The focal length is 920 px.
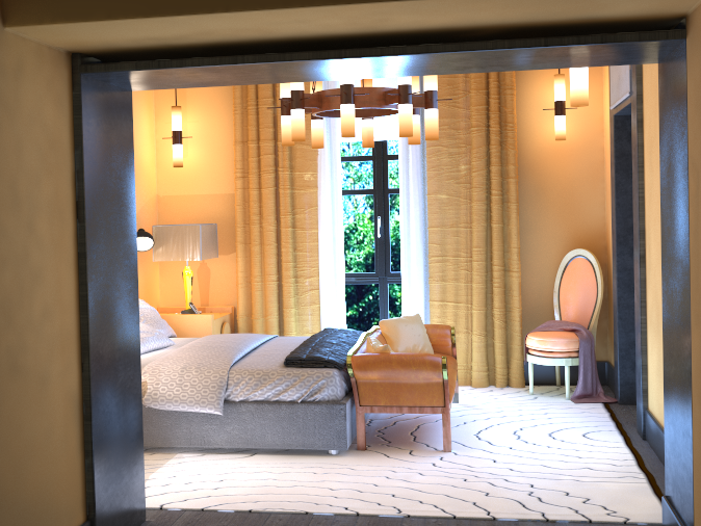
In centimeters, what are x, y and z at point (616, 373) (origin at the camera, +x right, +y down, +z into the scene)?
(201, 84, 708)

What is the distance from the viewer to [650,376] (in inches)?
229

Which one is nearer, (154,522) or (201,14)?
(201,14)

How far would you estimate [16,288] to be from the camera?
339 centimetres

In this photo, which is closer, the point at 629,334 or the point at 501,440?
the point at 501,440

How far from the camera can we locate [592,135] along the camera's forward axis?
7.69 metres

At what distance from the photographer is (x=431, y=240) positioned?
7796mm

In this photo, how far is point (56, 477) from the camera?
3696 millimetres

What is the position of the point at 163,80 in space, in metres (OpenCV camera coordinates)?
(-0.84, -0.82, 4.12)

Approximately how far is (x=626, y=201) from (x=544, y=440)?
2025 millimetres

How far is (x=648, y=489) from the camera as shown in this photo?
488 cm

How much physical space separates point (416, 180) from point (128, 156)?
3.75 meters

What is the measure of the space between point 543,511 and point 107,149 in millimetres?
2699

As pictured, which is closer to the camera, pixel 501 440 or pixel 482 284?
pixel 501 440

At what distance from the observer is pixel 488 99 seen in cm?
763

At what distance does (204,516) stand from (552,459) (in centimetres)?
210

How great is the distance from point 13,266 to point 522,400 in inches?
185

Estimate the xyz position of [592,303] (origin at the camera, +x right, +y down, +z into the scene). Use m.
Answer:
(1.94, 0.32, 7.46)

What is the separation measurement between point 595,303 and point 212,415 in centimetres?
336

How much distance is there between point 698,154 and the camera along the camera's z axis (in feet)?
11.0

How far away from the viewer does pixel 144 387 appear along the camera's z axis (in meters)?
5.72

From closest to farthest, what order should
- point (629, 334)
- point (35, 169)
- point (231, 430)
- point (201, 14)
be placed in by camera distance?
1. point (201, 14)
2. point (35, 169)
3. point (231, 430)
4. point (629, 334)

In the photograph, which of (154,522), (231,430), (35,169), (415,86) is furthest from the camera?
(415,86)
